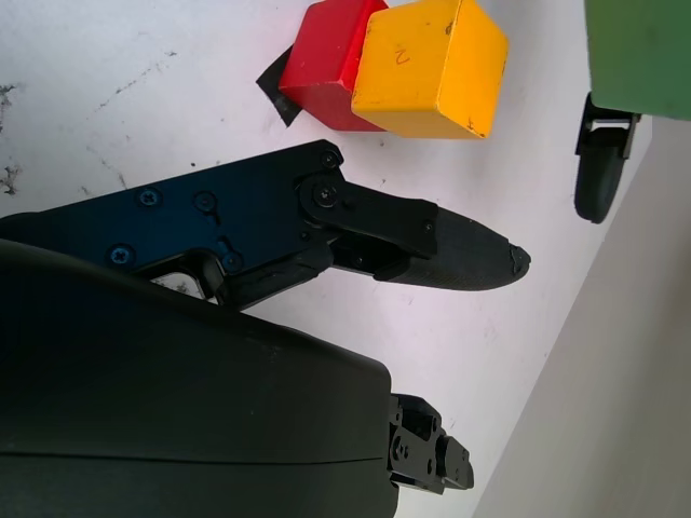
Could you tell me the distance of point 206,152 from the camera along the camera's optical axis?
0.20 meters

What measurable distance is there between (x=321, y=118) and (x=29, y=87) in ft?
0.44

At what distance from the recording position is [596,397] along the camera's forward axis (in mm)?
828

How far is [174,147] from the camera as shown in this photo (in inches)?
7.51

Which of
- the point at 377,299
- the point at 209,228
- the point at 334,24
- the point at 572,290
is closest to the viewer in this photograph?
the point at 209,228

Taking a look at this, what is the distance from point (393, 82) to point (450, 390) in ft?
1.17

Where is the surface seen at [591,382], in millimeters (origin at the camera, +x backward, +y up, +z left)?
(-818, -238, -459)

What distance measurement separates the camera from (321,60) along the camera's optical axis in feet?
0.66

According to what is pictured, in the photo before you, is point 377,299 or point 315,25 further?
point 377,299

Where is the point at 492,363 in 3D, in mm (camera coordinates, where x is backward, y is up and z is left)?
(-517, -126, -168)

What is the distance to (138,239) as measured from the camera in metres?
0.07

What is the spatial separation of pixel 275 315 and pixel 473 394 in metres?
0.33

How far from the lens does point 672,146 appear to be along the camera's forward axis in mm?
835

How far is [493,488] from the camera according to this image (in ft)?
2.08

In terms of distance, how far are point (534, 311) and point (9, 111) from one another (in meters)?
0.58

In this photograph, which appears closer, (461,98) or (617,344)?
(461,98)

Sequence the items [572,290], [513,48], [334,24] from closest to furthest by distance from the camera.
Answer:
[334,24] → [513,48] → [572,290]

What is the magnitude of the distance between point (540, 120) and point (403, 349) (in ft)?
0.97

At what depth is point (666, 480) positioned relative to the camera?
755mm

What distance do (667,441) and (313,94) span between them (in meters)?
0.93

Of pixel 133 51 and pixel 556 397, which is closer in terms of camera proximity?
pixel 133 51

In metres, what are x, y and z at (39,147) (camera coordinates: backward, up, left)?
(-0.156, 0.042, 0.117)

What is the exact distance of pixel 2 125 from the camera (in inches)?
5.79
